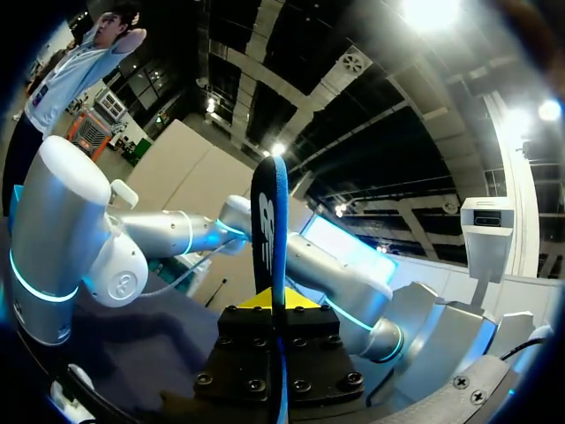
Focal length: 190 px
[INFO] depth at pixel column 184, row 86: 670cm
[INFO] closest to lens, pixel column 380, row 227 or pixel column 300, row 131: Pixel column 300, row 131
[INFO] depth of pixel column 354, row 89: 454cm
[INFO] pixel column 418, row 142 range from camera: 448cm
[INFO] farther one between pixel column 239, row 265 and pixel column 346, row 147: Pixel column 346, row 147
